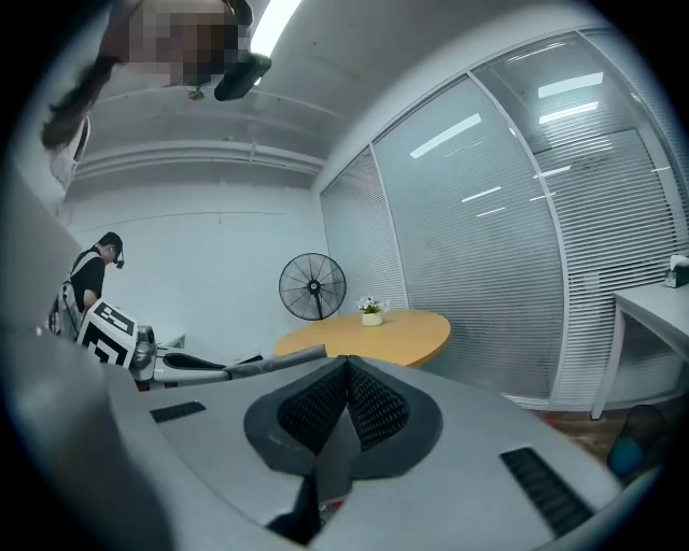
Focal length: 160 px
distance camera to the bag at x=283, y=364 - 0.19 m
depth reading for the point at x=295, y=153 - 1.79 m
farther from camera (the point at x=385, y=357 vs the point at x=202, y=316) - the point at x=202, y=316
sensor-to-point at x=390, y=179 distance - 1.31 m
